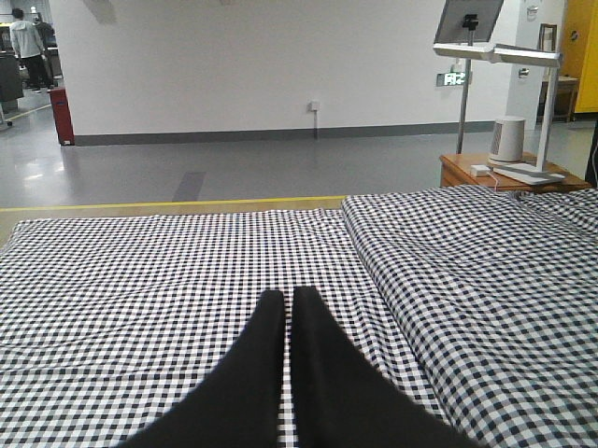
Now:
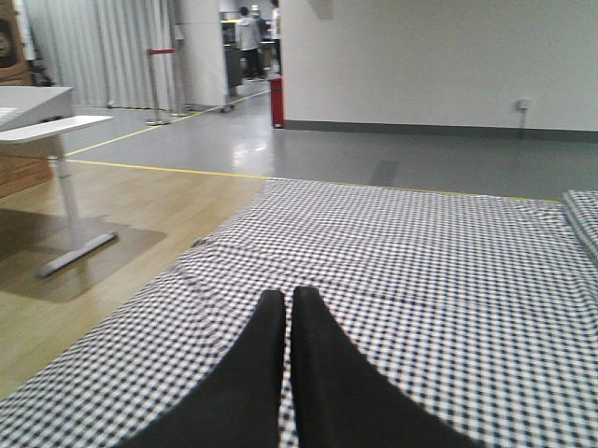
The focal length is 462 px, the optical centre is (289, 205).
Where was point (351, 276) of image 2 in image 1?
[107, 353]
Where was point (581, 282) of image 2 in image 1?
[359, 301]
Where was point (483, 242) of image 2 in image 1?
[268, 268]
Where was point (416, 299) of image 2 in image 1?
[186, 368]
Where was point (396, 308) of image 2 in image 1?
[159, 390]
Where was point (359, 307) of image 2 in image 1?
[109, 402]
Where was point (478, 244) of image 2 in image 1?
[263, 271]
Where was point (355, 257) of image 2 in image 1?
[118, 320]
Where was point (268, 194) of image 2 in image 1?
[15, 245]
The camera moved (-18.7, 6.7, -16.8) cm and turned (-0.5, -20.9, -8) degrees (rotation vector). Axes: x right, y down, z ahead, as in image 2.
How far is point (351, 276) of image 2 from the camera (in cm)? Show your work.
Same point in image 1: (107, 353)
Lens distortion: small
Corrected for the turn = (107, 353) rotated by (0.5, 20.9, 8) degrees = (267, 324)
Parallax in x = 267 - 351 = -84 px
Pixels from centre = 267 - 289 = -22 px
Depth = (focal length * move right - pixels from centre * move ahead) / parallax = (462 * (-18.7) - (-22) * (-16.8)) / (-84) = (-8639.4 - 369.6) / (-84) = -9009 / (-84) = 107.2 cm
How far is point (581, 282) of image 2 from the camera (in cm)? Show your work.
Same point in image 1: (359, 301)
Lens distortion: small
Corrected for the turn = (359, 301) rotated by (0.5, 20.9, 8) degrees = (533, 332)
Parallax in y = 332 - 282 = 50 px
Pixels from centre = 332 - 205 = 127 px
Depth = (focal length * move down - pixels from centre * move ahead) / parallax = (462 * 6.7 - 127 * (-16.8)) / 50 = (3095.4 - (-2133.6)) / 50 = 5229 / 50 = 104.6 cm
